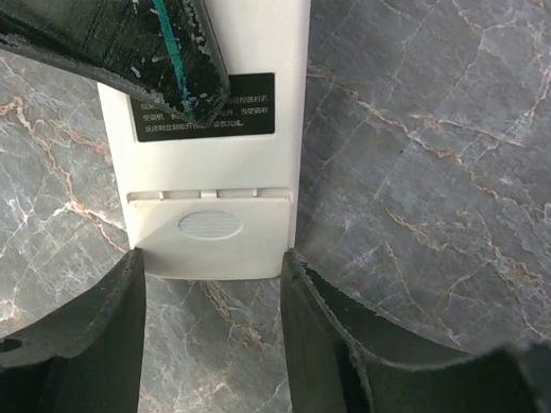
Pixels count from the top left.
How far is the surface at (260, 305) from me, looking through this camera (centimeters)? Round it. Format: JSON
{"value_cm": 16}

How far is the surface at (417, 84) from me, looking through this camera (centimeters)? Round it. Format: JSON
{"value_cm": 16}

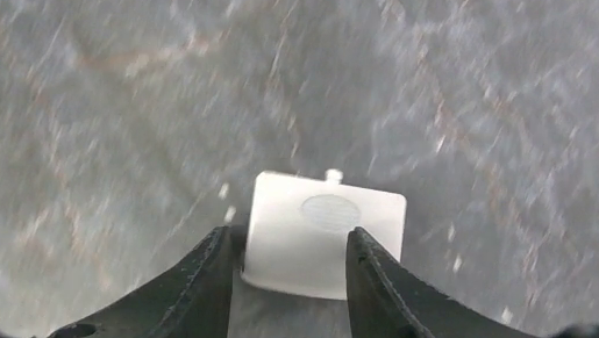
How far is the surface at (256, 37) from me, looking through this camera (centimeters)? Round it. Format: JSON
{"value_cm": 16}

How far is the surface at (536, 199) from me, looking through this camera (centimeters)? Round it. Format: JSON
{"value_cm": 17}

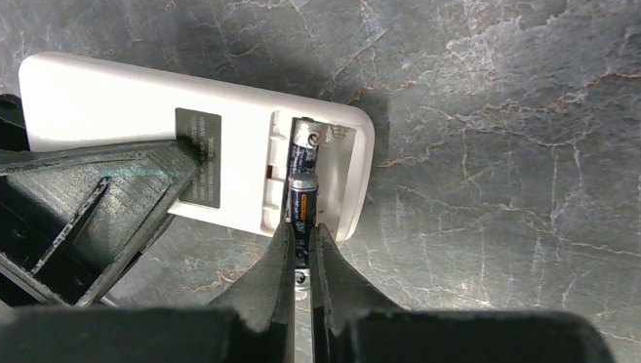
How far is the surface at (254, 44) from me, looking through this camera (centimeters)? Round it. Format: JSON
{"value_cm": 17}

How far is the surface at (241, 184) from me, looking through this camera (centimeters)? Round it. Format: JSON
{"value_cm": 15}

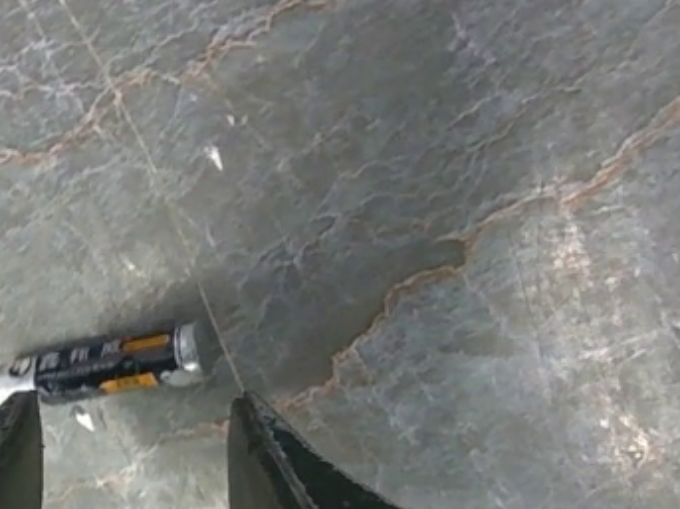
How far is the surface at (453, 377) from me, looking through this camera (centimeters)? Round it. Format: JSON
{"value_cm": 15}

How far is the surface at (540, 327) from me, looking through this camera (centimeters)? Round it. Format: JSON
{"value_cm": 15}

